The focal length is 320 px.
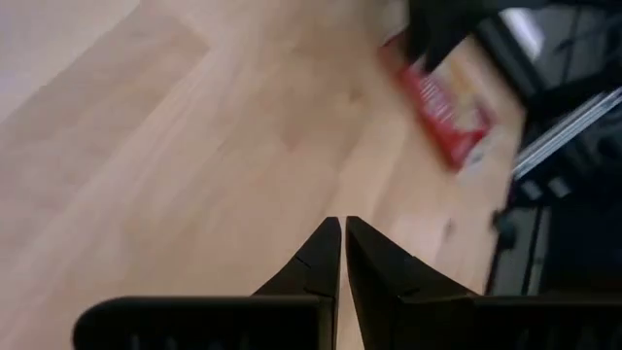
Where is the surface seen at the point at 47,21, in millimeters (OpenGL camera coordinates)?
(-149, 88, -175)

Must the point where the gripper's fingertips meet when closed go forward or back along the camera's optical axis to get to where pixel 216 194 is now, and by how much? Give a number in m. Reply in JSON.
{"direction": "forward", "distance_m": 0.101}

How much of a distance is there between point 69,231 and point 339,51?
0.244 m

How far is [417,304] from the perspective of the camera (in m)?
0.050

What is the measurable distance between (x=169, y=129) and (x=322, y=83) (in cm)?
13.2

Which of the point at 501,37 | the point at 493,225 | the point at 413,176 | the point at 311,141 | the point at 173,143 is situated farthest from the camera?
the point at 501,37

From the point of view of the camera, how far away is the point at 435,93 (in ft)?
1.170

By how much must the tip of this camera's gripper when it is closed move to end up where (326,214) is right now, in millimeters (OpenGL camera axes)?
(0, -10, -146)

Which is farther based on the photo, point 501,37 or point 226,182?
point 501,37

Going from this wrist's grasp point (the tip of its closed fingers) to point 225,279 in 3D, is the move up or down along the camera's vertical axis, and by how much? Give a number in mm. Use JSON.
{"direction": "down", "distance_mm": 47}

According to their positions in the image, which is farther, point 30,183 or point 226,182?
point 226,182

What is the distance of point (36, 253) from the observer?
15.8cm

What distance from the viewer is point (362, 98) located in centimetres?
29.4

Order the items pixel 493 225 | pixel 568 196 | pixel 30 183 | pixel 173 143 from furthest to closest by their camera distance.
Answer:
pixel 568 196, pixel 493 225, pixel 173 143, pixel 30 183

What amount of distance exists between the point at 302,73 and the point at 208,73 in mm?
79

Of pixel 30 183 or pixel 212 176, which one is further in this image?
pixel 212 176

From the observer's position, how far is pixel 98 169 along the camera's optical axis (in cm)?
17.7

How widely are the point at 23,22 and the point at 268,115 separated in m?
0.146

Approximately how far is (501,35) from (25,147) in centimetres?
52.2

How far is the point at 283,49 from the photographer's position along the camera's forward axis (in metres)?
0.256

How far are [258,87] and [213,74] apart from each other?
1.32 inches

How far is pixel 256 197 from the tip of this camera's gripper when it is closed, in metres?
0.127

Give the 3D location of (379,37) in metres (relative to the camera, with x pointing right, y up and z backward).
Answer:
(0.067, 0.143, -0.319)

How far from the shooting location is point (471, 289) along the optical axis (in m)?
0.344

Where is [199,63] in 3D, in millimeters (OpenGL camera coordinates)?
(-79, 79, -217)

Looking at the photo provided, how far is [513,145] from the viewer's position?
438 millimetres

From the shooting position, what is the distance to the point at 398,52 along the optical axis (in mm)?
332
